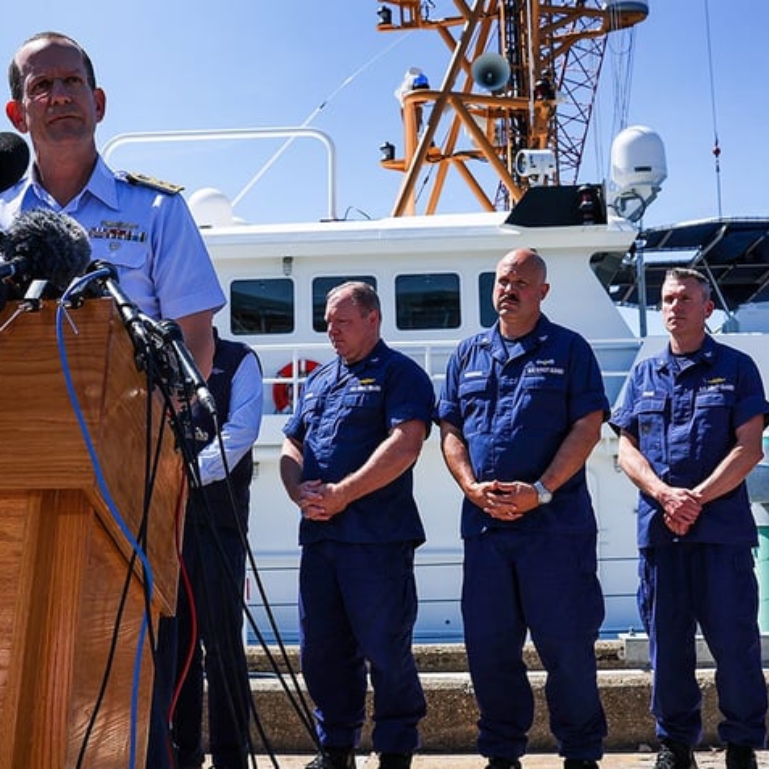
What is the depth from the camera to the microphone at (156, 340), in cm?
141.2
